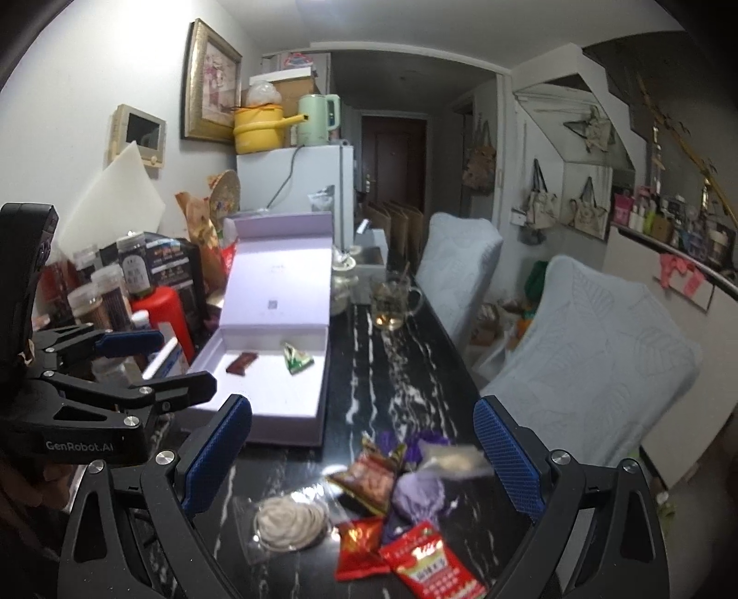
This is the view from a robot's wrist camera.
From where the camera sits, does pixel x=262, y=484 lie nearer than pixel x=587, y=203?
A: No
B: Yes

B

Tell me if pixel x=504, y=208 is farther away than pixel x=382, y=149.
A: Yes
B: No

B

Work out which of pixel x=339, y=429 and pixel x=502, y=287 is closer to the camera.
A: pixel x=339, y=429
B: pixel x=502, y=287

A

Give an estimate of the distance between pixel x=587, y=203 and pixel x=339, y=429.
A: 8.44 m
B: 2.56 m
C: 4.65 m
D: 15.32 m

B

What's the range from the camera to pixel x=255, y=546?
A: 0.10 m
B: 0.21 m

B

